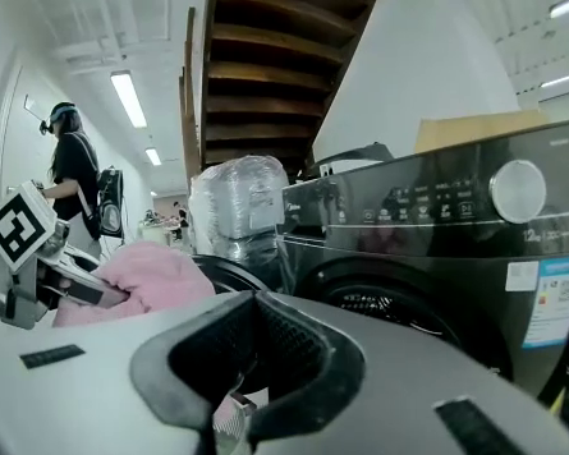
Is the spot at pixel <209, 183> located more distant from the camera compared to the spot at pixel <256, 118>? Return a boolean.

false

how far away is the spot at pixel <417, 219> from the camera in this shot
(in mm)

236 millimetres

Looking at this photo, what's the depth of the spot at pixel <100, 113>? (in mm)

1583 millimetres

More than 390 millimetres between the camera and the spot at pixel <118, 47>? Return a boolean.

true

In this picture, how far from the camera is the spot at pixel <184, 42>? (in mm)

1077 millimetres

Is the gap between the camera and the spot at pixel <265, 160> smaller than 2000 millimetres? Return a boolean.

true

